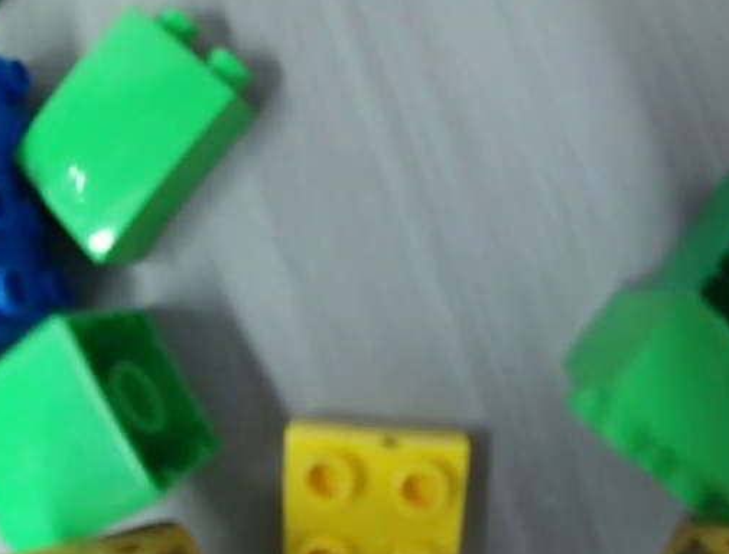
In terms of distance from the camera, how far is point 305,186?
0.112 meters

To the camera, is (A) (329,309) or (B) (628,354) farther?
(A) (329,309)

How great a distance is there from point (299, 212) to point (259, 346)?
1.03 inches

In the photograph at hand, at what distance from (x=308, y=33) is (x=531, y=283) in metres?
0.064

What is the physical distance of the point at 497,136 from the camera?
0.356 feet

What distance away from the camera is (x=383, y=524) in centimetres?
10.2

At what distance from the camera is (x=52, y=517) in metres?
0.084

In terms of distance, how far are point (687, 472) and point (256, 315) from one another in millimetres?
80

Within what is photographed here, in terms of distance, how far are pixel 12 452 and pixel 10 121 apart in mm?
65

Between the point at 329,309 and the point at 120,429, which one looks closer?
the point at 120,429

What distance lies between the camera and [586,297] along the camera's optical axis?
0.107m

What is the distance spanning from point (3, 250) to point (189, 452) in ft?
0.163

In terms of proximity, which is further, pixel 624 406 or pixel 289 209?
pixel 289 209

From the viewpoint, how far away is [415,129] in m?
0.110

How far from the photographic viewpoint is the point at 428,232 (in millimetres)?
110

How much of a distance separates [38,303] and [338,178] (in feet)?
0.205

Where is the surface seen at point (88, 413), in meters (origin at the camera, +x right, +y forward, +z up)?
(-0.043, 0.083, -0.021)

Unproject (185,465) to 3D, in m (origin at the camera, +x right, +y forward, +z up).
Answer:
(-0.031, 0.095, -0.031)

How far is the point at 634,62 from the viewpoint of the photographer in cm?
10.6

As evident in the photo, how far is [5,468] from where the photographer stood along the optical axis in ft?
0.280

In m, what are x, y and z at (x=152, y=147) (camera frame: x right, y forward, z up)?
(-0.037, 0.098, 0.022)
